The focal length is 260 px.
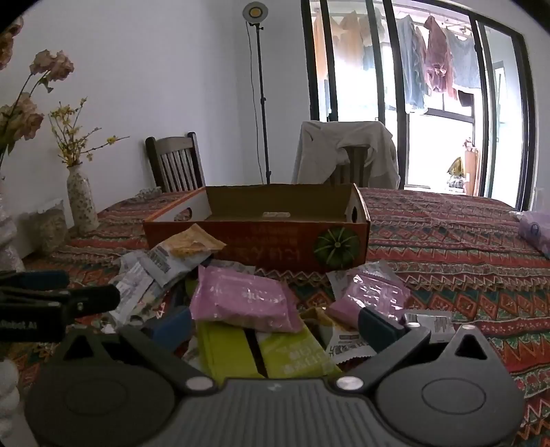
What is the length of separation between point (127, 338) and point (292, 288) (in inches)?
9.74

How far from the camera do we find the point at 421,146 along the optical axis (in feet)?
9.84

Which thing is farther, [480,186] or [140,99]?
[480,186]

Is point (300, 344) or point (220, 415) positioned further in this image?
point (300, 344)

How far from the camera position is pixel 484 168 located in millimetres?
1713

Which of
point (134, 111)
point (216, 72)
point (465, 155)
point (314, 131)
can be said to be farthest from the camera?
point (465, 155)

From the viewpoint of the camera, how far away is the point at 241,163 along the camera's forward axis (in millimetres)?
2048

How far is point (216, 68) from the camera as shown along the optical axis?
1431mm

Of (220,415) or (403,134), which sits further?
(403,134)

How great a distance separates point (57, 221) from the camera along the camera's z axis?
0.48 meters

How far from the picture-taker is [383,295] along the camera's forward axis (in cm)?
23.9

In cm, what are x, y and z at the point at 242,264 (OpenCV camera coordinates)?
(-4.6, 2.2, 35.2)

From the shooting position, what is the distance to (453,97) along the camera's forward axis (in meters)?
2.43

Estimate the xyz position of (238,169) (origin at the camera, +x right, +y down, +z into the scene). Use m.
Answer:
(-0.304, -0.647, 2.001)

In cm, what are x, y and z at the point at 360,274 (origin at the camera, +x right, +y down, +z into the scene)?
(9.7, 2.9, 28.2)

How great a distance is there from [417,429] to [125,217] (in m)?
0.80

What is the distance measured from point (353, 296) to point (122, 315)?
216mm

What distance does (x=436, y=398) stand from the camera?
43 mm

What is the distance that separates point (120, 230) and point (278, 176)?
5.278ft

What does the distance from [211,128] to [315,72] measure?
3.326 feet

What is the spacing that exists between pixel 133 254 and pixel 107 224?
1.193 feet

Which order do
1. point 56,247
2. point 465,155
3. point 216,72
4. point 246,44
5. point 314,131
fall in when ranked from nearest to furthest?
point 56,247 < point 314,131 < point 216,72 < point 246,44 < point 465,155

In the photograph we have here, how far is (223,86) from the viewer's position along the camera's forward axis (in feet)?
5.21
